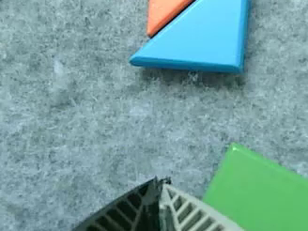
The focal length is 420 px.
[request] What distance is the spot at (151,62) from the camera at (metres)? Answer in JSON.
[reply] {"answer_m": 0.129}
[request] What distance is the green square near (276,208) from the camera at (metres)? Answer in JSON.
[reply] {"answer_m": 0.117}
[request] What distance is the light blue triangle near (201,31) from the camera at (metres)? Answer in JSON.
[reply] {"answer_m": 0.126}
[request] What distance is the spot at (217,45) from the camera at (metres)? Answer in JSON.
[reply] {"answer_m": 0.124}
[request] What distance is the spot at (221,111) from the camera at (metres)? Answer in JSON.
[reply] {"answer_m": 0.131}
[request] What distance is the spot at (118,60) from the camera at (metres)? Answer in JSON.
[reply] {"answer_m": 0.139}
